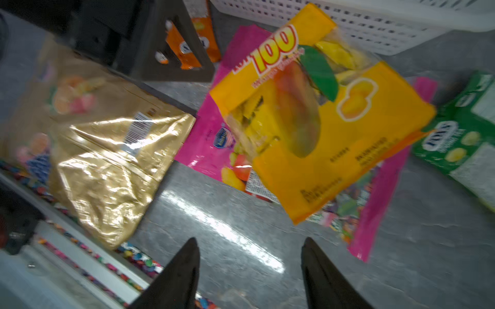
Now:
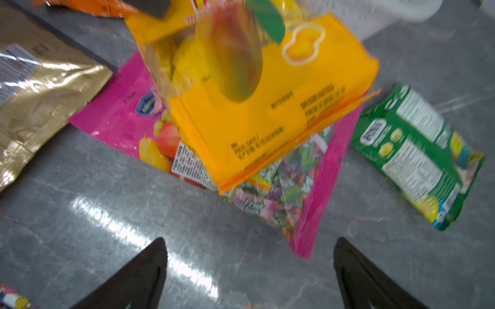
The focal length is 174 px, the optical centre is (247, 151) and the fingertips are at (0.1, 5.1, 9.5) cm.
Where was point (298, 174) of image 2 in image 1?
[353, 189]
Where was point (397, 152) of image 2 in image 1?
[471, 157]
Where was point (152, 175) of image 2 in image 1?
[230, 191]
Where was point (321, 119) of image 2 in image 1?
[376, 162]
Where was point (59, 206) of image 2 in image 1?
[176, 215]
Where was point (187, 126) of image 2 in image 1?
[267, 176]
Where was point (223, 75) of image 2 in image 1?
[289, 136]
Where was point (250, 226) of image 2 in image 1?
[310, 230]
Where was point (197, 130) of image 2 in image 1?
[274, 179]
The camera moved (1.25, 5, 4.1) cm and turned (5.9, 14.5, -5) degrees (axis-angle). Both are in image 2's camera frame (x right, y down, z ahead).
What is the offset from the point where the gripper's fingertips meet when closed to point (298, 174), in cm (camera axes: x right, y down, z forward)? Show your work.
Match in image 1: (353, 189)
Lens distortion: small
Without the rotation = (353, 189) rotated by (-5.9, -14.5, 5) degrees = (298, 210)
Parallax in y = 210 - 174 = 36 px
Pixels from centre = 210 - 151 = 59 px
Depth = (focal length * move down - pixels from centre * move ahead) / parallax = (174 * 5 - 59 * 4.1) / 36 = (870 - 241.9) / 36 = 628.1 / 36 = 17.4 cm
Right of the camera = (x - centre x) * depth / focal length = (298 - 247) * 17.4 / 174 = 5.1 cm
Down from the camera = (y - centre y) * depth / focal length = (174 - 151) * 17.4 / 174 = 2.3 cm
Offset = (right, down, depth) - fingertips = (5.1, 2.3, 17.4) - (0.1, 5.1, 9.5) = (5.0, -2.8, 7.9) cm
Between the fingers? no
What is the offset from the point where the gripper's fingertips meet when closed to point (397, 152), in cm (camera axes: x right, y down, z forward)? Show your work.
Match in image 1: (471, 157)
Lens distortion: small
Without the rotation = (471, 157) rotated by (-5.9, -14.5, 5) degrees = (381, 185)
Parallax in y = 185 - 152 = 33 px
Pixels from centre = 185 - 151 = 34 px
Depth = (focal length * move down - pixels from centre * move ahead) / parallax = (174 * 5 - 34 * 4.1) / 33 = (870 - 139.4) / 33 = 730.6 / 33 = 22.1 cm
Right of the camera = (x - centre x) * depth / focal length = (397 - 247) * 22.1 / 174 = 19.1 cm
Down from the camera = (y - centre y) * depth / focal length = (152 - 151) * 22.1 / 174 = 0.1 cm
Offset = (right, down, depth) - fingertips = (19.1, 0.1, 22.1) - (0.1, 5.1, 9.5) = (19.0, -5.0, 12.6) cm
Between the fingers? no
